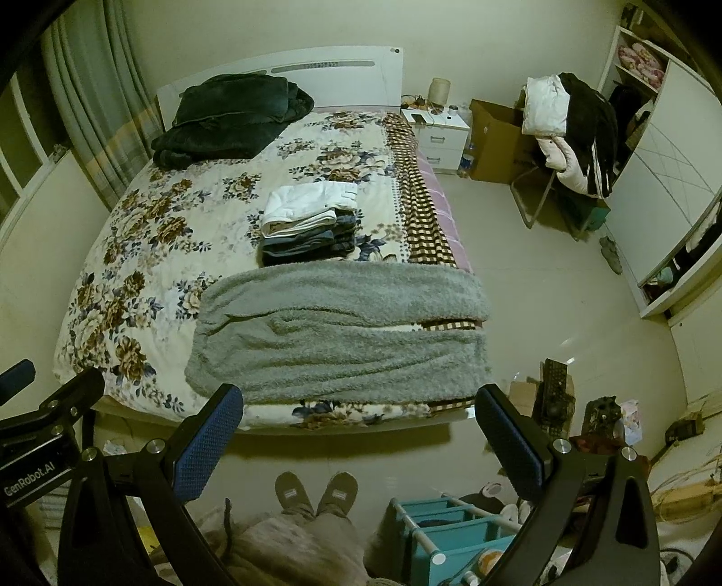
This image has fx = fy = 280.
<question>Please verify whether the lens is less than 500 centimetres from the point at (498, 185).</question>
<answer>Yes.</answer>
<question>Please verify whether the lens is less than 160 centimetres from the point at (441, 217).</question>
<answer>Yes.</answer>
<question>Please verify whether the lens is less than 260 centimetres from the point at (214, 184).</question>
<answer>Yes.</answer>
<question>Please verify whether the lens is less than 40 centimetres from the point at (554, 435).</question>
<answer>No.</answer>
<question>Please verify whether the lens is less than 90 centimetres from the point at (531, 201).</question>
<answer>No.</answer>
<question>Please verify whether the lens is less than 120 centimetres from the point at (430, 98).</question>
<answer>No.</answer>
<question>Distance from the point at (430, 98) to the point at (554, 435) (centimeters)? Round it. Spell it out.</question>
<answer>Two hundred seventeen centimetres.</answer>
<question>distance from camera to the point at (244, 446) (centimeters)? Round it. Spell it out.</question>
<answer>Ninety-six centimetres.</answer>
